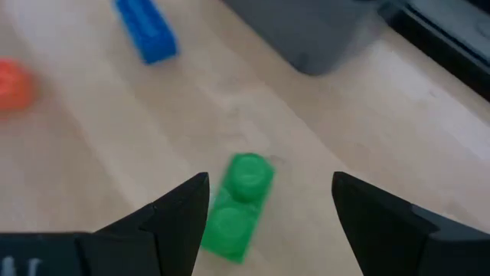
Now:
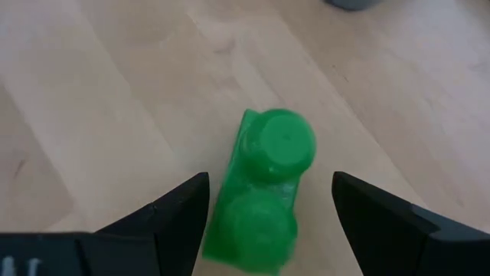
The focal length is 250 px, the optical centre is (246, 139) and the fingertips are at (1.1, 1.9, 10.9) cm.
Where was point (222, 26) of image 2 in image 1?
[229, 99]
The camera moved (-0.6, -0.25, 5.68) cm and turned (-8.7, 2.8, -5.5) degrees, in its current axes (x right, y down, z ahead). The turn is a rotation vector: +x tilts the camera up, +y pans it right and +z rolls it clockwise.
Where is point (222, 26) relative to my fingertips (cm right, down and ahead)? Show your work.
In image 1: (229, 99)
Lens distortion: small
With the camera's turn undone = (229, 99) rotated by (8.7, -2.8, 5.5) degrees = (222, 56)
Disparity in y = 56 - 26 = 30 px
Pixels from centre = 56 - 139 = -83 px
Depth = (focal length · move down - pixels from centre · move ahead) / disparity = (250 · (-0.25) - (-83) · 5.68) / 30 = (-62.5 - (-471.44)) / 30 = 408.94 / 30 = 13.6 cm
Right of the camera = (x - centre x) · depth / focal length = (222 - 246) · 13.6 / 250 = -1.3 cm
Down from the camera = (y - centre y) · depth / focal length = (26 - 139) · 13.6 / 250 = -6.1 cm
Offset = (right, down, depth) - fingertips = (-1.3, -6.1, 13.6) - (1.1, 1.9, 10.9) = (-2.4, -8.0, 2.7) cm
Is that point where the fingertips would close? no
